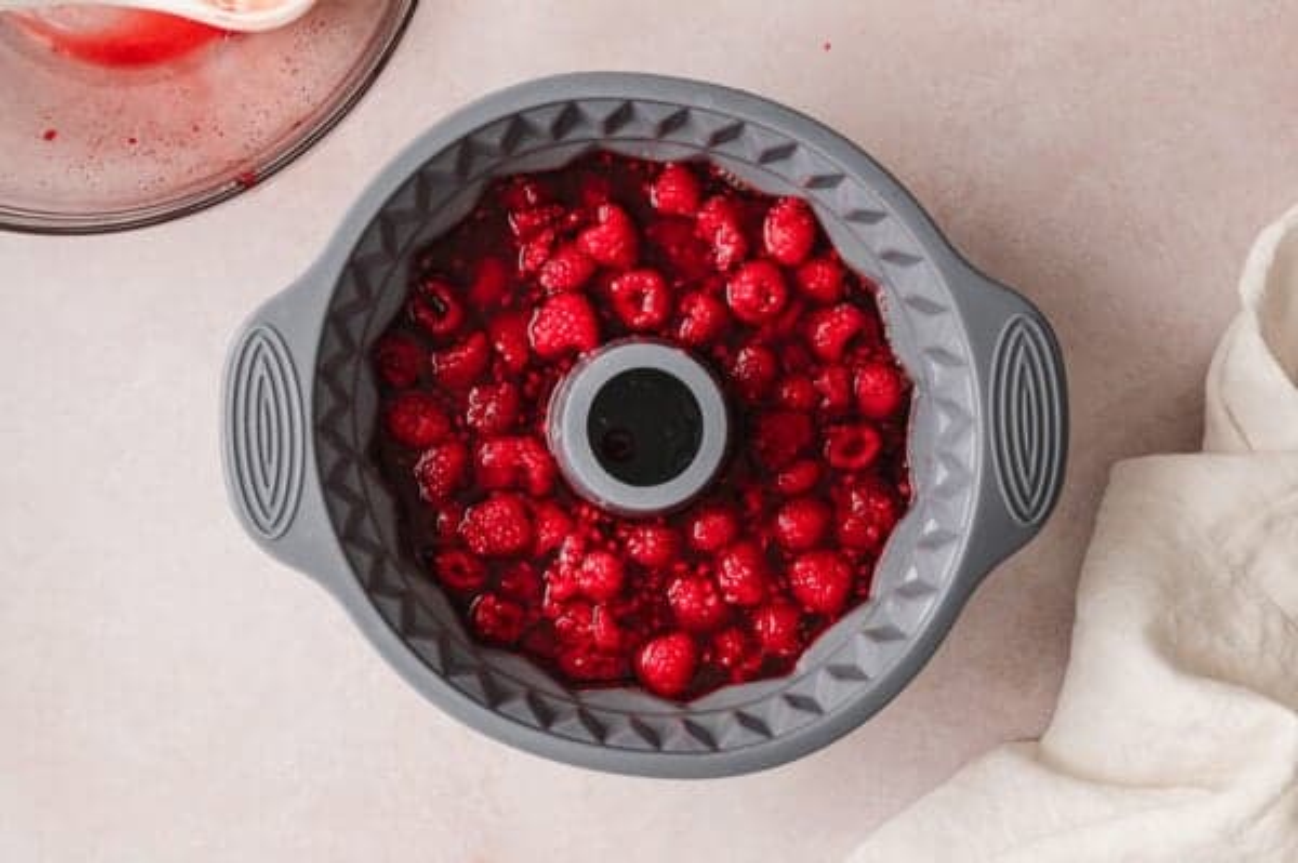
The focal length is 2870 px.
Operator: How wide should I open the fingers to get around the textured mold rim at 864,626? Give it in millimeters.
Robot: approx. 240 millimeters
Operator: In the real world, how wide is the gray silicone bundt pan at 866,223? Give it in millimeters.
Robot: approx. 278 millimeters
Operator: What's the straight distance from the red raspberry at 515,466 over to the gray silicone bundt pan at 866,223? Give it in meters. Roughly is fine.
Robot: approx. 0.15 meters
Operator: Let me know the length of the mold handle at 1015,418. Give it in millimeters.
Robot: approx. 86 millimeters
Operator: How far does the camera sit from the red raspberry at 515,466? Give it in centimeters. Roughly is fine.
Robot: approx. 99 centimeters
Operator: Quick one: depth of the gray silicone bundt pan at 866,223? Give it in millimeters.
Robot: approx. 968 millimeters
